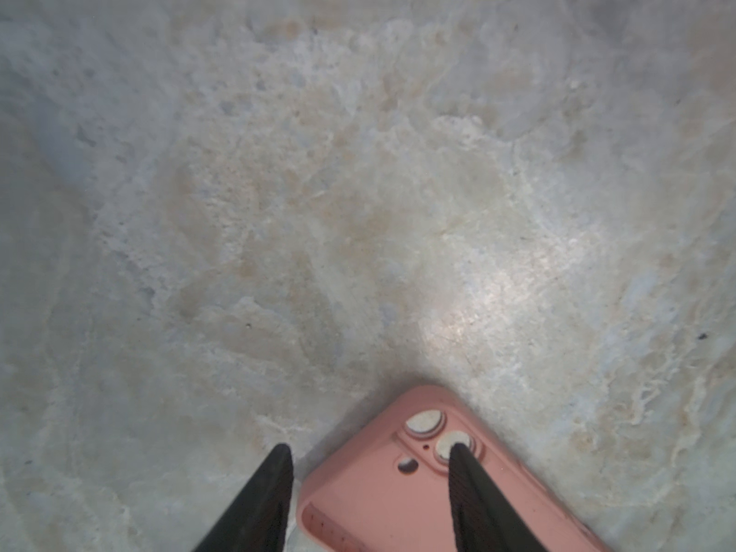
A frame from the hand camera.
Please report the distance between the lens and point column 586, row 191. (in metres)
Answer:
It's roughly 0.095 m from the lens.
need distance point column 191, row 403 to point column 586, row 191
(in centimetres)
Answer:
It's about 14.5 cm.
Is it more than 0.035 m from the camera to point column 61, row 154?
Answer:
yes
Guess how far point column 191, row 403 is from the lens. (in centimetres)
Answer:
The camera is 10.7 cm from point column 191, row 403.
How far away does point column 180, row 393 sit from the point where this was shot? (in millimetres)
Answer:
It's about 106 mm away.
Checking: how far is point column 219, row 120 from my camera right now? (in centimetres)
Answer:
It's about 8.5 cm away.
